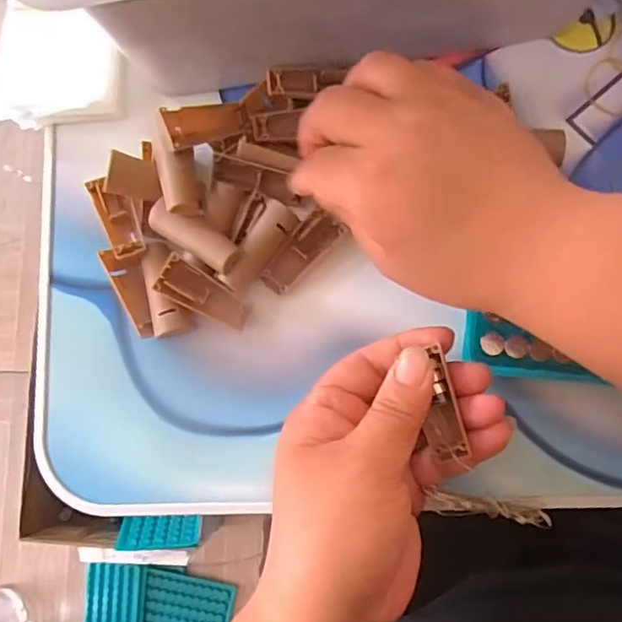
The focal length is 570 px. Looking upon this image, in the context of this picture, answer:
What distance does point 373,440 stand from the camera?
0.719 feet

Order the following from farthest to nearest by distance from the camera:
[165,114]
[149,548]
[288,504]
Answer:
[149,548], [165,114], [288,504]

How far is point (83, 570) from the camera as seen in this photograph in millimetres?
786

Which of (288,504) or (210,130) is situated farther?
(210,130)

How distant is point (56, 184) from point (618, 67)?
30.8 cm

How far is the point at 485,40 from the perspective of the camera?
0.313 m

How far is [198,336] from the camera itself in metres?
0.291

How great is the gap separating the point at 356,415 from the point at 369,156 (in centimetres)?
10.5

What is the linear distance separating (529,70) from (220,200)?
0.587ft

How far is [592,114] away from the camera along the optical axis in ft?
1.009

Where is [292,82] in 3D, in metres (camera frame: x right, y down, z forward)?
(-0.010, -0.119, 0.305)

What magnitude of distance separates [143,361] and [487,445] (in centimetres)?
17.3

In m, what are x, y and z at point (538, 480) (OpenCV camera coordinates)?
(0.110, 0.082, 0.275)

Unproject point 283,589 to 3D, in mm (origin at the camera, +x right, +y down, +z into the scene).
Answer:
(-10, 104, 209)

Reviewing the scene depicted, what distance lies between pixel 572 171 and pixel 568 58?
0.204 ft

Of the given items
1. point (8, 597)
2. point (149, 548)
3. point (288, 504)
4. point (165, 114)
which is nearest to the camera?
point (288, 504)

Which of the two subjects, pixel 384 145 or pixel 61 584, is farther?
pixel 61 584

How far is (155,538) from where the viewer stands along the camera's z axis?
2.198 ft

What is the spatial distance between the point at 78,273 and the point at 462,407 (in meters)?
0.210

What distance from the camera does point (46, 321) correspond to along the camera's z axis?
30.2 cm

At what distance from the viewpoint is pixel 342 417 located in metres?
0.238

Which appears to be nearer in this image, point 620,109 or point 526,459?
point 526,459

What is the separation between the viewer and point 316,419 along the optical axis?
23.7 cm
